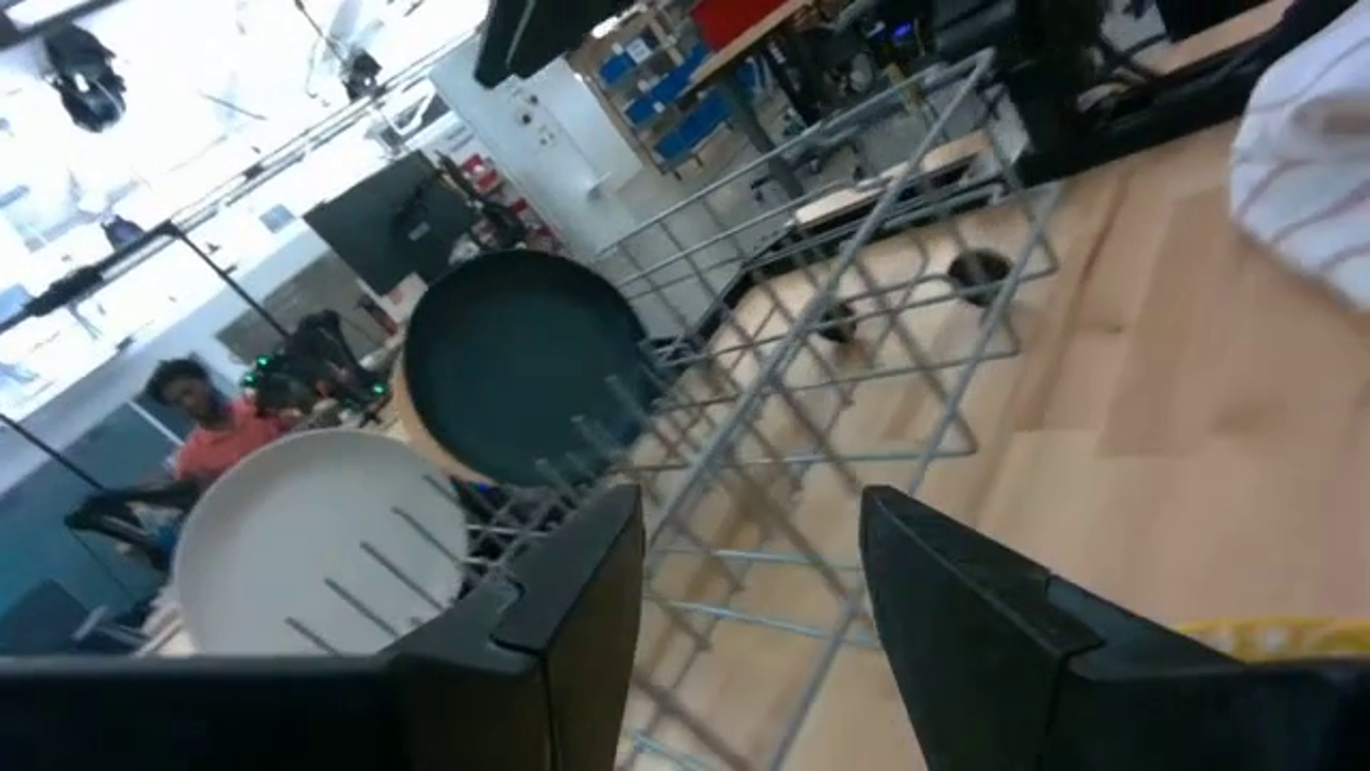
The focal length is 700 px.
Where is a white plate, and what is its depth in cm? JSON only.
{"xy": [302, 504], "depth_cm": 52.9}
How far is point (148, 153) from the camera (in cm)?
381.4
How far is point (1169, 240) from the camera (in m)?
0.392
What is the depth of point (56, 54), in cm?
342.0
